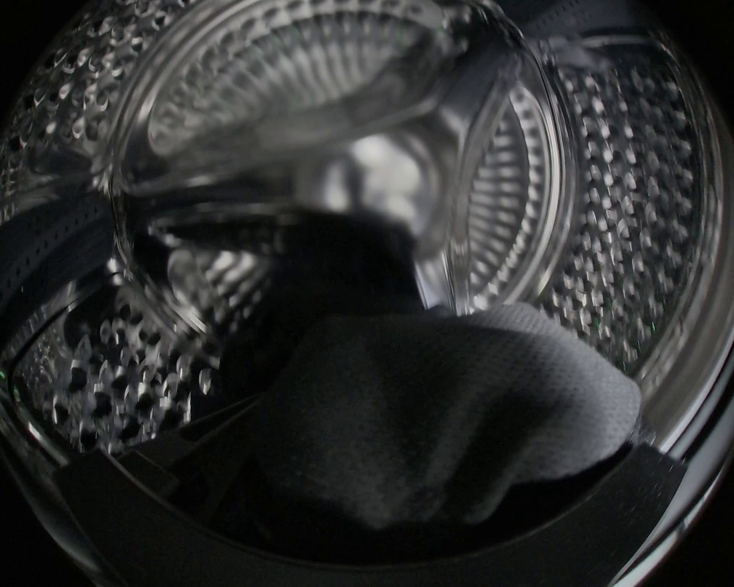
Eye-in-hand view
**Question:** In this picture, how far from the camera is point [428, 116], in inches? Roughly is fine.
**Answer:** 4 inches.

